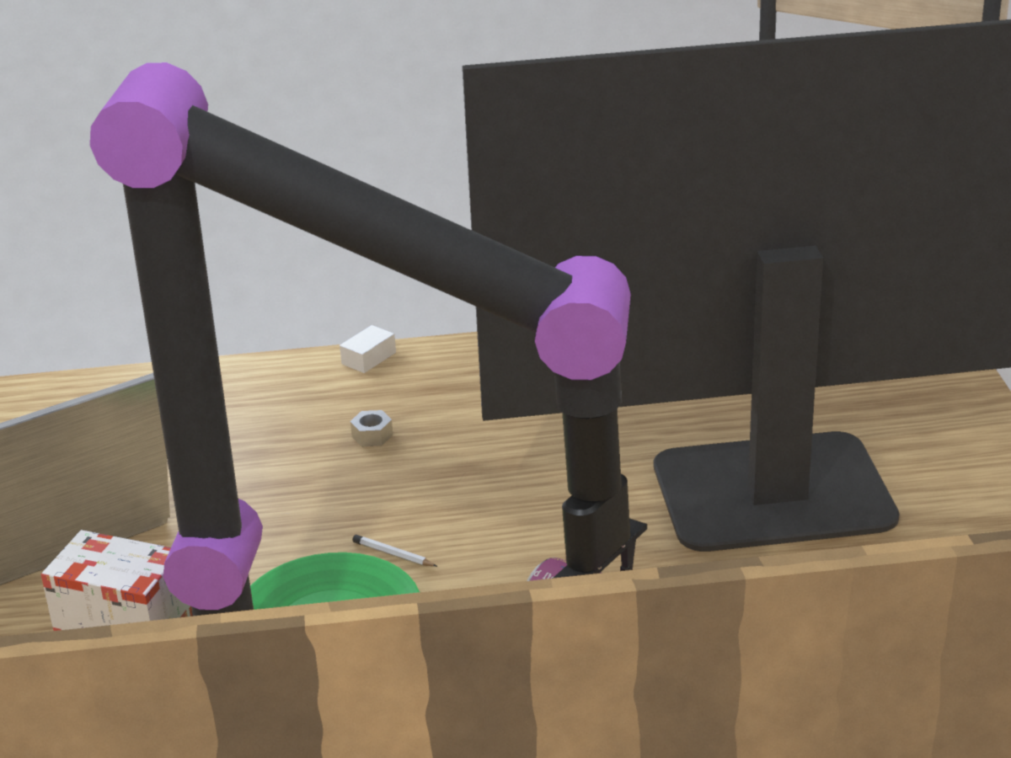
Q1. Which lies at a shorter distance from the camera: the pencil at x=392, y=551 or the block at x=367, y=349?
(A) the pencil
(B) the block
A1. A

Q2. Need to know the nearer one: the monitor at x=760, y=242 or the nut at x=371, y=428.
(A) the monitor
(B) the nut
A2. A

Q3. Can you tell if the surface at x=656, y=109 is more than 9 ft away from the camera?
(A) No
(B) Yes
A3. A

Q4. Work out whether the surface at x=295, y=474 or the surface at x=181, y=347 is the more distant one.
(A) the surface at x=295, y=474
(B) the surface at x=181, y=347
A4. A

